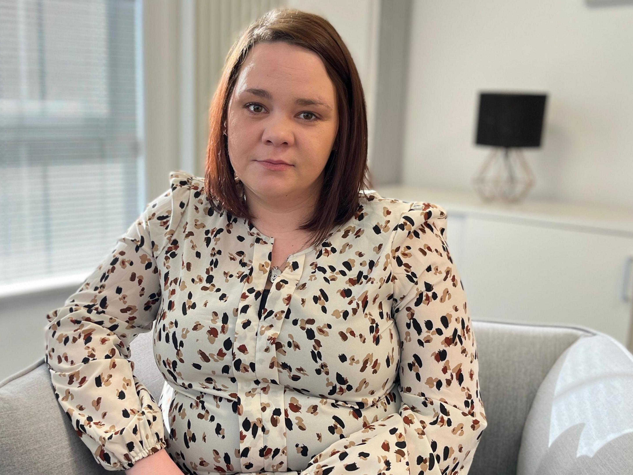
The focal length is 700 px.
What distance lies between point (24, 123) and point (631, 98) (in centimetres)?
231

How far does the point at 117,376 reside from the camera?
1237 millimetres

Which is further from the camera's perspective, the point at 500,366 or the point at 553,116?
the point at 553,116

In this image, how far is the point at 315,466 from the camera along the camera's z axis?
44.2 inches

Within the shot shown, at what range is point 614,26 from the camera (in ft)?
9.23

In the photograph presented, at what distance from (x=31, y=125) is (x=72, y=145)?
7.1 inches

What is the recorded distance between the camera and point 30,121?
2459 mm

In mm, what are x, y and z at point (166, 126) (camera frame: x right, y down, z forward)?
(-616, -455, 2837)

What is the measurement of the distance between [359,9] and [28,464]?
2637 millimetres

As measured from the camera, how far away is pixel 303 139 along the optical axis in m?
1.20

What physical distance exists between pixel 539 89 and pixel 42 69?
2.03m

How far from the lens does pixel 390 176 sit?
3.55m

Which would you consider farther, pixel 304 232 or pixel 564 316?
pixel 564 316

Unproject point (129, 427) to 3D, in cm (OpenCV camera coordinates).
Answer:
(-31, 32, 116)

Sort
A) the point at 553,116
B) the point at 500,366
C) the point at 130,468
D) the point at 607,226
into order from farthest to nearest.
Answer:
the point at 553,116 > the point at 607,226 > the point at 500,366 > the point at 130,468

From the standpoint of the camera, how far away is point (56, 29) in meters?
2.47

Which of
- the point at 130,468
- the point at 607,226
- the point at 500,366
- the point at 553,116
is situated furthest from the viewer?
the point at 553,116

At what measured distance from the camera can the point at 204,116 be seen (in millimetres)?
2807

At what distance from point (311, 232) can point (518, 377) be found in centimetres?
61

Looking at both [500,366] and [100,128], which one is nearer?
[500,366]

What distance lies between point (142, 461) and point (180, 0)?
80.9 inches

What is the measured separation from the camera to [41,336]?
2558 millimetres

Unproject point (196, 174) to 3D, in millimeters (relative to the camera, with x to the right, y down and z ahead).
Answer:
(-491, -259, 2835)
